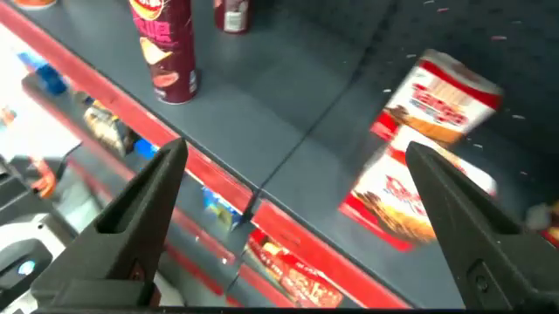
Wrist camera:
Operator: Would the spot at (349,138) be more than 0.3 m from the camera in this shot? Reply YES or NO.
Robot: YES.
Operator: In this picture, how far from the camera is the spot at (143,112)? [m] Use a full sentence.
Robot: The spot at (143,112) has a depth from the camera of 0.411 m.
Operator: Of the spot at (189,32) and the spot at (110,216), which has the smaller depth? Use a full sentence.
Robot: In the depth comparison of the spot at (189,32) and the spot at (110,216), the closer one is the spot at (110,216).
Operator: The spot at (127,198) is less than 0.2 m from camera, true? Reply YES or NO.
Robot: YES.
Operator: What's the distance from my viewpoint to the spot at (468,272)? [m] Use a full sentence.
Robot: Seen from the camera, the spot at (468,272) lies at a depth of 0.083 m.
Operator: How far into the scene is the spot at (551,56), counting from the camera? [m] Use a full sentence.
Robot: In camera coordinates, the spot at (551,56) has a depth of 0.345 m.
